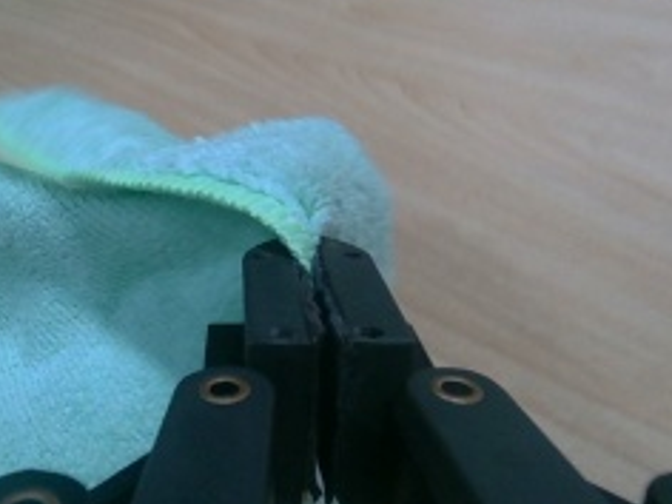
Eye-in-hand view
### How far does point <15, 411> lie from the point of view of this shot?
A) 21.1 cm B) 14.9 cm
B) 14.9 cm

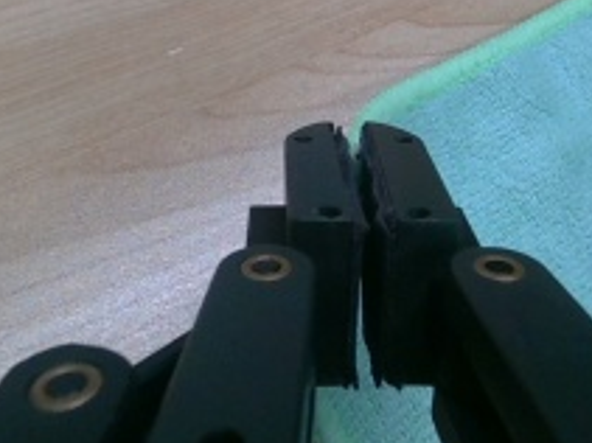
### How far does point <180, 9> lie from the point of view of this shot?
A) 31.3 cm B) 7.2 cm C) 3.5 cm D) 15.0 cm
D) 15.0 cm

